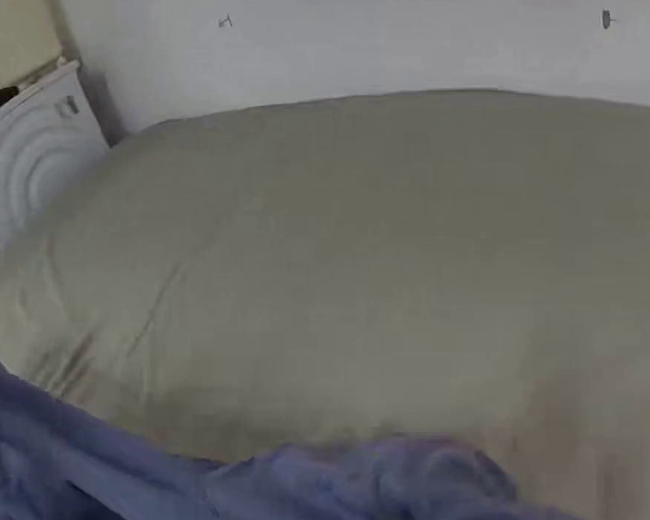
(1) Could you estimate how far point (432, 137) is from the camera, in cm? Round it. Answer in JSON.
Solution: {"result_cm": 72}
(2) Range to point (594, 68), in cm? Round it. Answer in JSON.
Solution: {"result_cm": 78}
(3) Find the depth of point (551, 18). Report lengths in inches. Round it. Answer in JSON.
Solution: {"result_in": 30}
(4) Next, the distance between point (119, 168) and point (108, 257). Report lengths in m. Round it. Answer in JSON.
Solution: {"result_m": 0.54}
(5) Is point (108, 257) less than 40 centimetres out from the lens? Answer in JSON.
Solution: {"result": false}
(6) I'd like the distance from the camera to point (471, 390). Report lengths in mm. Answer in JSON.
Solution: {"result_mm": 313}
